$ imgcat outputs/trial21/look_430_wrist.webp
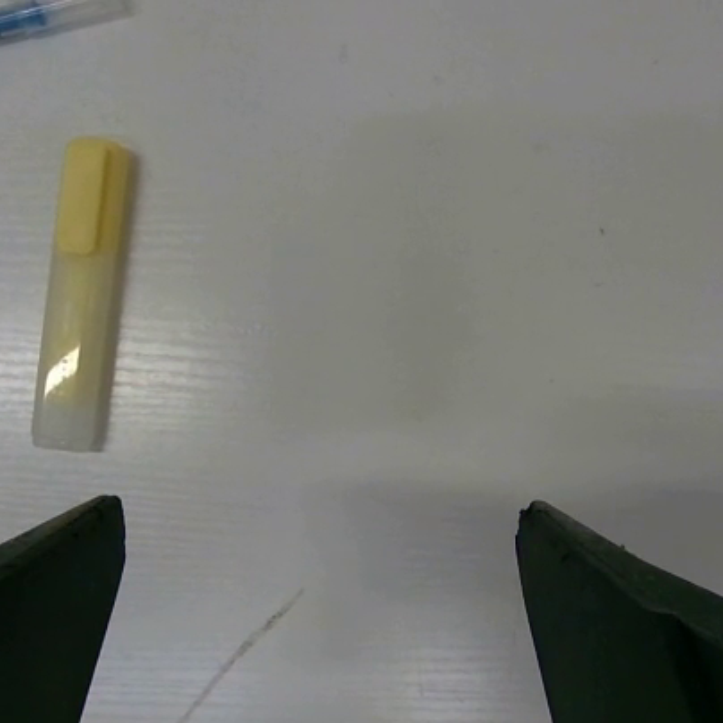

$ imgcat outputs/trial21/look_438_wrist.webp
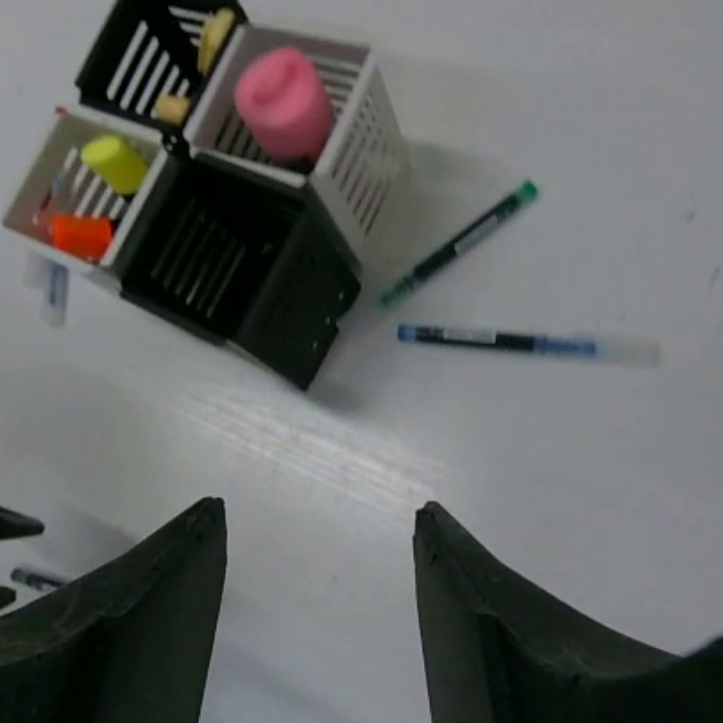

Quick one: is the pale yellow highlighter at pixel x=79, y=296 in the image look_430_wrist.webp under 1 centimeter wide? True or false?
False
